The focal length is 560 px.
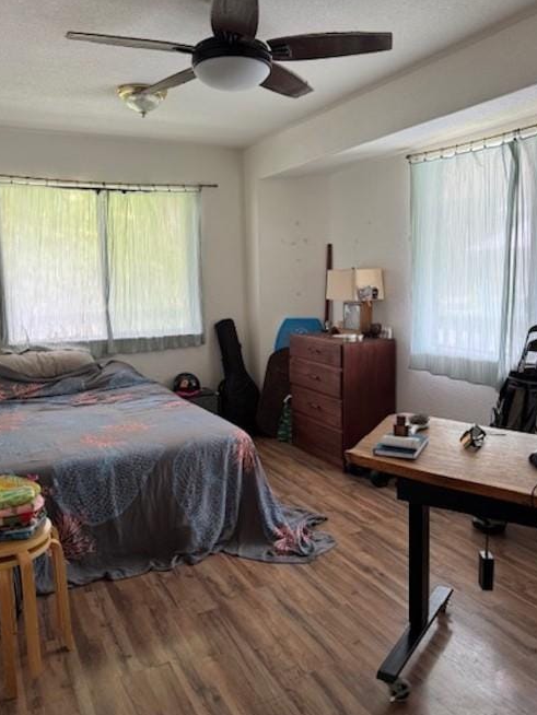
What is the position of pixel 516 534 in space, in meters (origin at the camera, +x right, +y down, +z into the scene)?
(1.38, 0.98, 3.12)

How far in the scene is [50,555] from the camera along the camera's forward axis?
2.46 meters

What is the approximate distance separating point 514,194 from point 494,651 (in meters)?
2.40

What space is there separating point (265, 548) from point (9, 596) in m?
1.32

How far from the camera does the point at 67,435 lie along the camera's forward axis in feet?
9.96

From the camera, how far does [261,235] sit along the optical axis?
504cm

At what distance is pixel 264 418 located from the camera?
5.10 m

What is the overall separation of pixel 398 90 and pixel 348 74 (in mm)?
310

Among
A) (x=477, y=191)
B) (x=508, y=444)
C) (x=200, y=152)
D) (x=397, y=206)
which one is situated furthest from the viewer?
(x=200, y=152)

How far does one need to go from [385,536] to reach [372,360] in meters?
1.43

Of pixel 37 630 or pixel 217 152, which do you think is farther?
pixel 217 152

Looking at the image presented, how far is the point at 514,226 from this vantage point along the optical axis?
10.7 feet

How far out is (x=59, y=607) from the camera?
2.18m

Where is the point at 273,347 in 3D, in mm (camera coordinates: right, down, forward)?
(51, -97, 5214)

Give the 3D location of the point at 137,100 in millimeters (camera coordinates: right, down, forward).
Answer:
(-762, -1496, 3271)

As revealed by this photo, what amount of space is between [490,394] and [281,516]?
1535 mm

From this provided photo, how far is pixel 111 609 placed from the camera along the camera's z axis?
2474 millimetres

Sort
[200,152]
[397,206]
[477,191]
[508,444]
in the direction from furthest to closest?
[200,152] > [397,206] > [477,191] > [508,444]

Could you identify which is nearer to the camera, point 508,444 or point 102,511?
point 508,444

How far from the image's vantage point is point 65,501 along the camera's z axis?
8.68ft

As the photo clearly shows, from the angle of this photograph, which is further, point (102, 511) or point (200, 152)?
point (200, 152)

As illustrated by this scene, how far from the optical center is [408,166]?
405 centimetres

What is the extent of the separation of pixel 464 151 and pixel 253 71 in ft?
6.41
